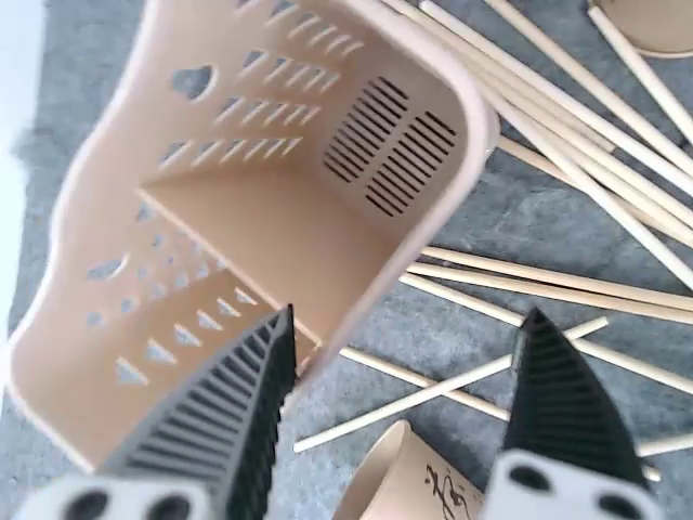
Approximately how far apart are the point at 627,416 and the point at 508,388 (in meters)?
0.056

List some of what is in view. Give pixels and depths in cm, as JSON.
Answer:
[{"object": "paper cup", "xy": [395, 493], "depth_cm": 22.6}]

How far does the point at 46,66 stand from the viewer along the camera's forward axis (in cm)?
33.3

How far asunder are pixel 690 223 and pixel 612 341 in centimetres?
6.3

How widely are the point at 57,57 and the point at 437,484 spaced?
35.9 centimetres

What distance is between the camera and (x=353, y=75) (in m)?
0.258

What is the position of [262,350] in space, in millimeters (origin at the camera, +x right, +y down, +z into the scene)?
(-19, 20, 113)

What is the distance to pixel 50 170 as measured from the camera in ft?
1.145

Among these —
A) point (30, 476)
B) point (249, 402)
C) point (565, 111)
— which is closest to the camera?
point (249, 402)

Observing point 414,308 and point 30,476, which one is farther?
point 30,476

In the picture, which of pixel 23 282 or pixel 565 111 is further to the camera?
pixel 23 282

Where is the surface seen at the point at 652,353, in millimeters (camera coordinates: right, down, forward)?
(144, 43, 229)

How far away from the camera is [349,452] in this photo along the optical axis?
0.966 ft

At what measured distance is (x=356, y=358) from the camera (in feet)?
0.924

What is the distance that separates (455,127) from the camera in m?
0.252

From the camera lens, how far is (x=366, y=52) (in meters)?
0.250

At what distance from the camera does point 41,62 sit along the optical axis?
0.329 m

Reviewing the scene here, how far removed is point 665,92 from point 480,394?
166 mm
